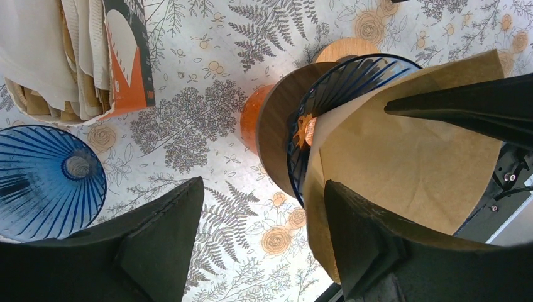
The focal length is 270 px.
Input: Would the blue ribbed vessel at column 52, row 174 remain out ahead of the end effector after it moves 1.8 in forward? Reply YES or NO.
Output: YES
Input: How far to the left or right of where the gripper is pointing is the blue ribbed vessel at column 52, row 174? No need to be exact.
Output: 8 in left
